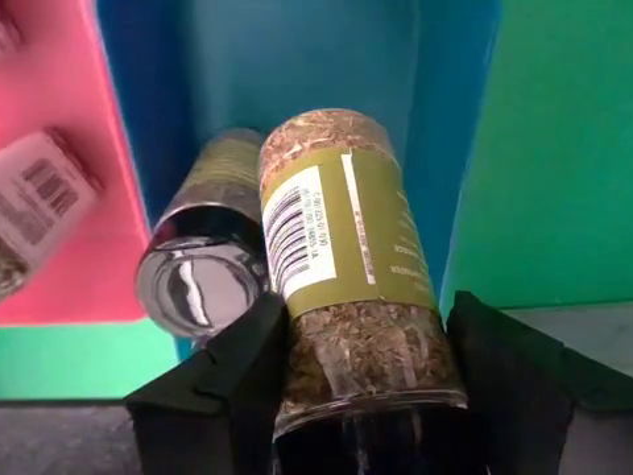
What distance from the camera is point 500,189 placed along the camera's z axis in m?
0.246

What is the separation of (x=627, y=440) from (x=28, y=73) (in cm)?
24.2

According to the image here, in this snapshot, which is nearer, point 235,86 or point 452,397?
point 452,397

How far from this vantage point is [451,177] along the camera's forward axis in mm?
174

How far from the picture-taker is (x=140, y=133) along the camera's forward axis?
15.5cm

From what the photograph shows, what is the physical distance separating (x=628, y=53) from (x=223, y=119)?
203mm

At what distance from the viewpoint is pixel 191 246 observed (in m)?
0.129

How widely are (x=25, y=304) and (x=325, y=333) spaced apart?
0.168 meters

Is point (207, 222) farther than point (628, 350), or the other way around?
point (628, 350)

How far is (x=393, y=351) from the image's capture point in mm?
84

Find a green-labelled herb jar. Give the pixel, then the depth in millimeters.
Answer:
(350, 264), 95 millimeters

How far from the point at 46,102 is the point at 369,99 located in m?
0.153

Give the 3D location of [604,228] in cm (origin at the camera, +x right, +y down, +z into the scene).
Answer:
(18.4, -0.6, 26.6)

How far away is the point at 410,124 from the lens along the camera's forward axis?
21.7cm

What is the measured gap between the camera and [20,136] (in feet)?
0.683

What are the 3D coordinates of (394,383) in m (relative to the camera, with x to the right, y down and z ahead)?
(0.015, 0.028, 0.080)

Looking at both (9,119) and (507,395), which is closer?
(507,395)

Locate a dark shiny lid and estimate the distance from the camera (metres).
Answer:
(207, 257), 0.131 metres

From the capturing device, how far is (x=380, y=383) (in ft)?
0.263
